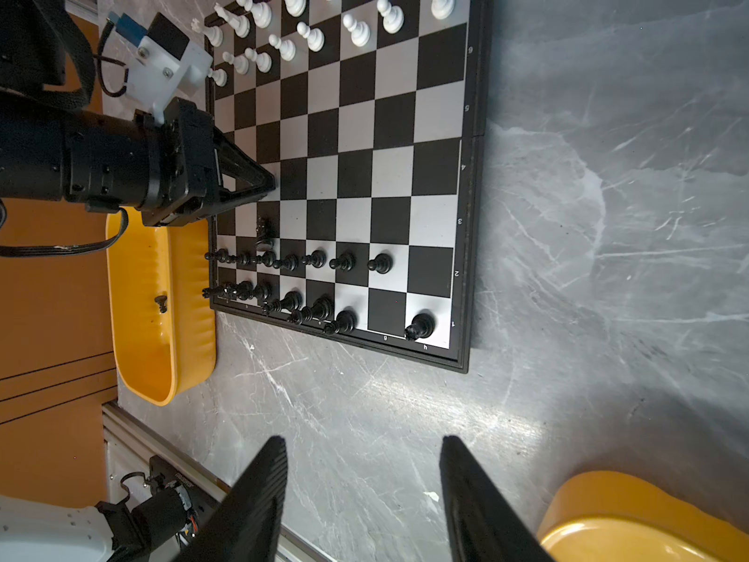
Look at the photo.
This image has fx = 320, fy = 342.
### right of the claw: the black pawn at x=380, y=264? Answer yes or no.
yes

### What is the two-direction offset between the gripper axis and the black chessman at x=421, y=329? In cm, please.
right: 4.5 cm; down: 5.1 cm

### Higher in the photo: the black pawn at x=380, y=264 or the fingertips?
the black pawn at x=380, y=264

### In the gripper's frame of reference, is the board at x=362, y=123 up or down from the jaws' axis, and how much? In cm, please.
up: 7.3 cm

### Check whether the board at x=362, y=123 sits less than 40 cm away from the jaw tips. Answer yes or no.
yes

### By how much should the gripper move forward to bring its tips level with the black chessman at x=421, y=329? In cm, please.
12.6 cm

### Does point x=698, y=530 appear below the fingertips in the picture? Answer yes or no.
yes

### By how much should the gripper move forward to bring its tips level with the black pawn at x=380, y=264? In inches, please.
6.4 in

